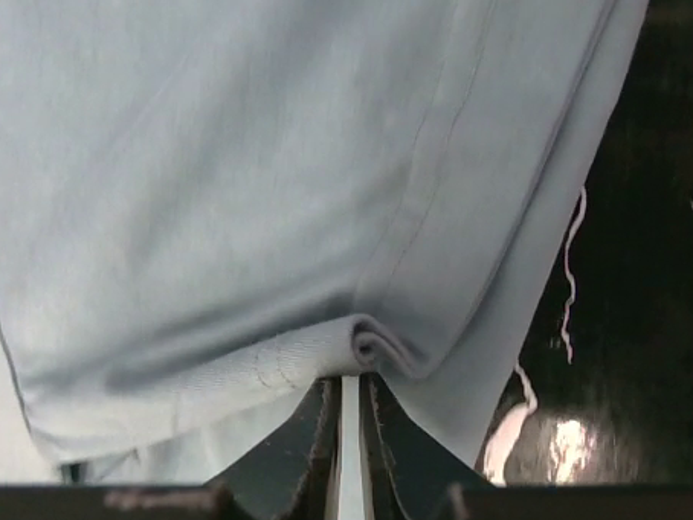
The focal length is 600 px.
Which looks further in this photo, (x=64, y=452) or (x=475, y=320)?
(x=64, y=452)

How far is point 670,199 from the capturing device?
0.393 ft

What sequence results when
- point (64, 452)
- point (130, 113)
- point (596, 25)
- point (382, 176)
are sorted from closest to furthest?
1. point (596, 25)
2. point (382, 176)
3. point (130, 113)
4. point (64, 452)

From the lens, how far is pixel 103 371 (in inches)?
7.16

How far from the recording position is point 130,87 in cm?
15.9

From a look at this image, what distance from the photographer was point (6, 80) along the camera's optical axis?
17.4 centimetres

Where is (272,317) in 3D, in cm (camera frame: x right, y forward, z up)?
(-1.9, 15.7, -1.5)

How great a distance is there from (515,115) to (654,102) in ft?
0.086

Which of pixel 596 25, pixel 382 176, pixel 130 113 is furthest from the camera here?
pixel 130 113

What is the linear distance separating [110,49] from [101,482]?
13.9 centimetres

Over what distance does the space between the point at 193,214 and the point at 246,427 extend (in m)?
0.064

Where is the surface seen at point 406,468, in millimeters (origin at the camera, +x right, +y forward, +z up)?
(9, 84, -30)

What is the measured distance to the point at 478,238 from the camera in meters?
0.134

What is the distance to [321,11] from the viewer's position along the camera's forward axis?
0.135m

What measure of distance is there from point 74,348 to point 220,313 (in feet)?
0.182

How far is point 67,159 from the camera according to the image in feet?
0.564

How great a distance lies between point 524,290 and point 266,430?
3.34 inches

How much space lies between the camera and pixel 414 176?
13.7 cm

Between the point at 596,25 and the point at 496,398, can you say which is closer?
the point at 596,25

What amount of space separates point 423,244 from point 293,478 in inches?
2.81

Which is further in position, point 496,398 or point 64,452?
point 64,452

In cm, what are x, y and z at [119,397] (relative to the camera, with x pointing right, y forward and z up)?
(-6.8, 17.8, -4.1)

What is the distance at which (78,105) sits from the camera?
6.59 inches
